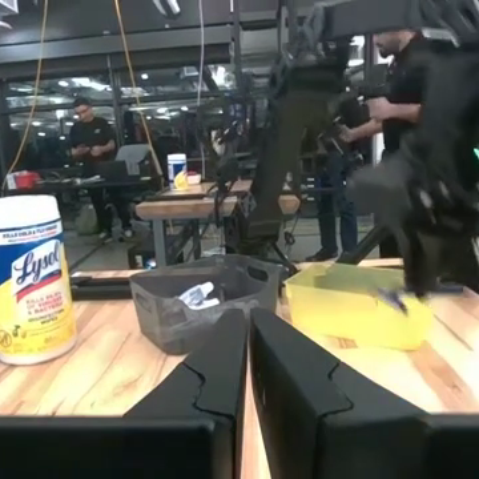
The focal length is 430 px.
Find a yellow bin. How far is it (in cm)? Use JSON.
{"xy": [338, 310], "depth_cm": 57.4}
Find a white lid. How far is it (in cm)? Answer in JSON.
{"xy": [13, 212], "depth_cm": 53.9}
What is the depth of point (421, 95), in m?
0.36
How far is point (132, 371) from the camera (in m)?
0.53
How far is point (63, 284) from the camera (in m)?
0.58
